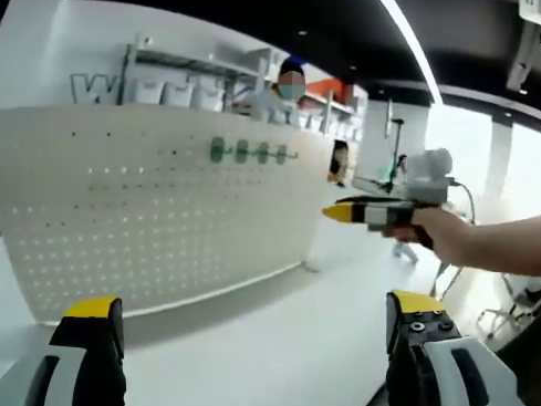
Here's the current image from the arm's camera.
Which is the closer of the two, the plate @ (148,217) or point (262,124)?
The plate @ (148,217)
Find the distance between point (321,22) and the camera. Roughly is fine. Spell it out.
Two hundred forty-seven centimetres
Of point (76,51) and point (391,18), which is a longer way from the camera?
Point (391,18)
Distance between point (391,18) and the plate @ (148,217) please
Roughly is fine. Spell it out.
Three hundred fifty centimetres
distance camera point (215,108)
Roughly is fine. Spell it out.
Two hundred twenty-eight centimetres
